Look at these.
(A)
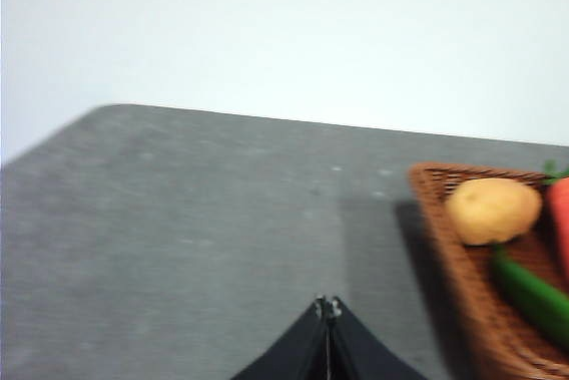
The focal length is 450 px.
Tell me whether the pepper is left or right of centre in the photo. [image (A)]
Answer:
right
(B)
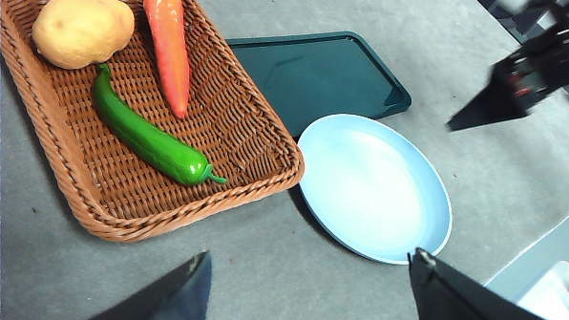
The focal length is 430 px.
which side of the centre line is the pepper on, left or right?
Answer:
left
